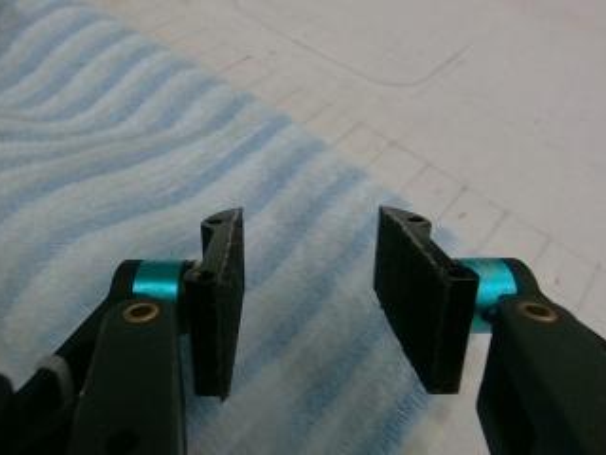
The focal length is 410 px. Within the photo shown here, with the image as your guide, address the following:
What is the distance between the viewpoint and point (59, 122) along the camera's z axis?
7.20 inches

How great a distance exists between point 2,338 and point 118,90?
127mm

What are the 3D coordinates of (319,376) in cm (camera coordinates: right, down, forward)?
(0.5, 4.7, 13.1)

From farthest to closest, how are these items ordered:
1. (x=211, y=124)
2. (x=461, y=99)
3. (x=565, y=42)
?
1. (x=565, y=42)
2. (x=461, y=99)
3. (x=211, y=124)

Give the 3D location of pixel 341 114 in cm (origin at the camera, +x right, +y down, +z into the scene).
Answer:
(1.9, -5.7, 21.1)

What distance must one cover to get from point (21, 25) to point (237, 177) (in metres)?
0.167

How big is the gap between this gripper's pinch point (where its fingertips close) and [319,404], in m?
0.048

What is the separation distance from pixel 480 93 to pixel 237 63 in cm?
13.5

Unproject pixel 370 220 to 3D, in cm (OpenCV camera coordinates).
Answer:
(2.7, -0.3, 17.1)

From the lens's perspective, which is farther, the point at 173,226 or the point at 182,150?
the point at 182,150

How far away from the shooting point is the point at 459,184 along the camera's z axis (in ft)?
0.629

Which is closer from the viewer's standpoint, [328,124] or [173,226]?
[173,226]

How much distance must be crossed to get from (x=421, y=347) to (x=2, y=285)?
0.135 meters

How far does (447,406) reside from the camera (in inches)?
5.25

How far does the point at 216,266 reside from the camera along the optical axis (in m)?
0.078

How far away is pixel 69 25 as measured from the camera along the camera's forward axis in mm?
223

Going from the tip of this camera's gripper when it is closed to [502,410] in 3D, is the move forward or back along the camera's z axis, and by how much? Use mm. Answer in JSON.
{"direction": "back", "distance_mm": 43}

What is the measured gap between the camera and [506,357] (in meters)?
0.067

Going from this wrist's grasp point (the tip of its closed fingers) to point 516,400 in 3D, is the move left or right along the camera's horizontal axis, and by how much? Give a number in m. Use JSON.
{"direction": "right", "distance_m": 0.034}

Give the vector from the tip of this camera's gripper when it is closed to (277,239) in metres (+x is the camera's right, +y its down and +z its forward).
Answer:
(-0.009, -0.004, 0.046)

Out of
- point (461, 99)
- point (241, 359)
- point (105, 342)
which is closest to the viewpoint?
point (105, 342)

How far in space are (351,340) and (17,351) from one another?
0.104m

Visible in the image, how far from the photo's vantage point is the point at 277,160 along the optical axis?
0.184m

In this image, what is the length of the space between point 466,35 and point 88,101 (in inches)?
9.15

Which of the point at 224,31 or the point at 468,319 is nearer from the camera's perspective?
the point at 468,319

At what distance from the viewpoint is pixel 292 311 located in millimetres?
142

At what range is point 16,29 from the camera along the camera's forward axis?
217 millimetres
